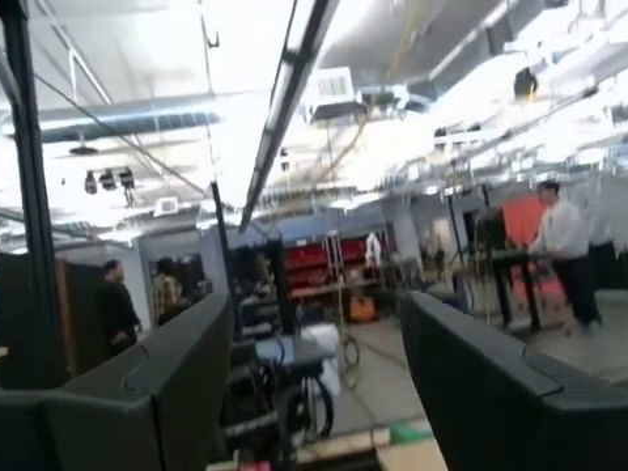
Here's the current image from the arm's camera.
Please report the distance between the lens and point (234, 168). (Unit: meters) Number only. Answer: 4.731
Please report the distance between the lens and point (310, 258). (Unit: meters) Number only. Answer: 5.123
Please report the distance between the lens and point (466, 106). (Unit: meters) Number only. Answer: 4.802
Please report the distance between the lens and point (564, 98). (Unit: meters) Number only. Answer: 4.748
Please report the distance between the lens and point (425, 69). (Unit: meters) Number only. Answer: 4.251
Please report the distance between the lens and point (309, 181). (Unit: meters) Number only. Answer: 5.132
